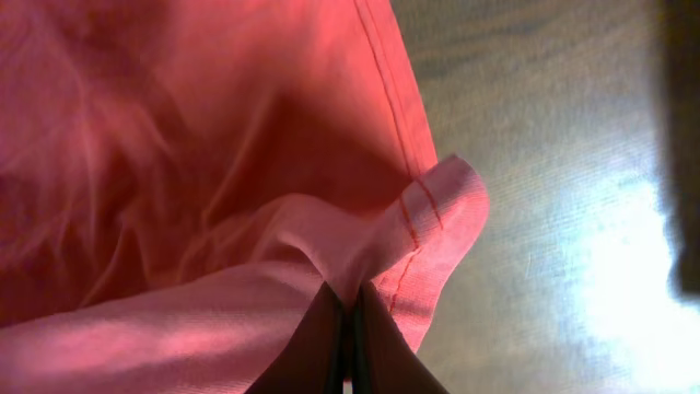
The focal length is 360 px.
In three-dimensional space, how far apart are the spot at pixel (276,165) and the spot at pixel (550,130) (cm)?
~16.4cm
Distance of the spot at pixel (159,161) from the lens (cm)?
~23.9cm
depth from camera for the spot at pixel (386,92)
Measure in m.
~0.192m
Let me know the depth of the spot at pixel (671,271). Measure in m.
~0.209m
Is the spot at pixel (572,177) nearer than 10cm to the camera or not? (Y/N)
N
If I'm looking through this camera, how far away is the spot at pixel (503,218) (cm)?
~22.0cm
